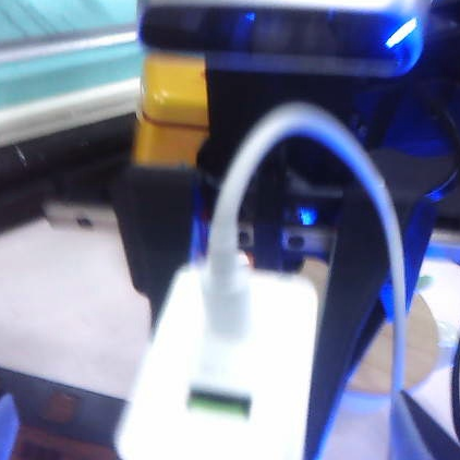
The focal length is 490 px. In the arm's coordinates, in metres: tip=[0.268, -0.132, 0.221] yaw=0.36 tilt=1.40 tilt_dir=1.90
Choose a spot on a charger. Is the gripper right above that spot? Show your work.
Charger: pixel (228, 374)
Going straight down, the gripper lands at: (199, 397)
Error right in the image ~ 0.004 m
Error up in the image ~ 0.003 m
Image right, in the arm's axes = (cos(yaw), sin(yaw)) = (cos(0.36), sin(0.36)) = (0.936, 0.352)
Image up, in the arm's axes = (-sin(yaw), cos(yaw)) = (-0.352, 0.936)
Move = error right * image right + error up * image up = 0.004 * (0.936, 0.352) + 0.003 * (-0.352, 0.936) = (0.003, 0.004) m
New position = tip + move = (0.268, -0.132) + (0.003, 0.004) = (0.271, -0.128) m
Distance to move = sqrt(0.003**2 + 0.004**2) = 0.005 m
Lined up (within 0.02 m)? 0.005 < 0.02, so yes
